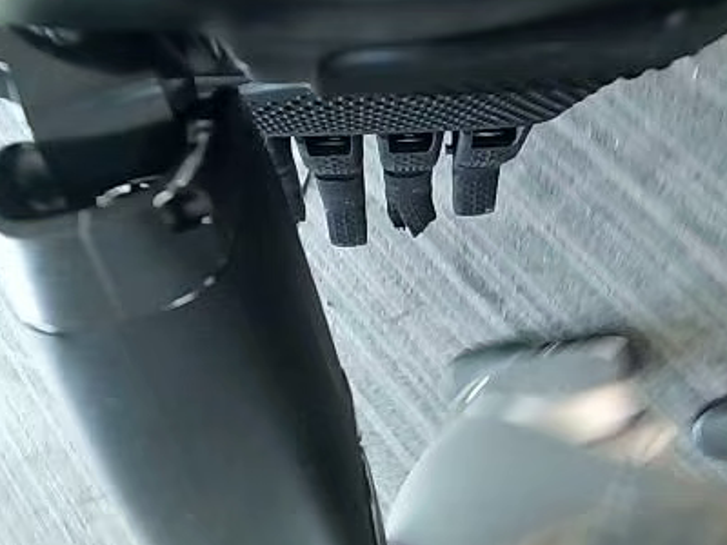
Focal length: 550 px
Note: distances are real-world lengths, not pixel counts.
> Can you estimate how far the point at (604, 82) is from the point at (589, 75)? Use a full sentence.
Taking depth into account, the point at (589, 75) and the point at (604, 82) are 0.9 centimeters apart.
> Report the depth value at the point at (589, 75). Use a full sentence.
In camera coordinates, the point at (589, 75) has a depth of 6.1 centimeters.
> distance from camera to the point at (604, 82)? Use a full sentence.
From the lens, the point at (604, 82) is about 6.9 centimeters away.
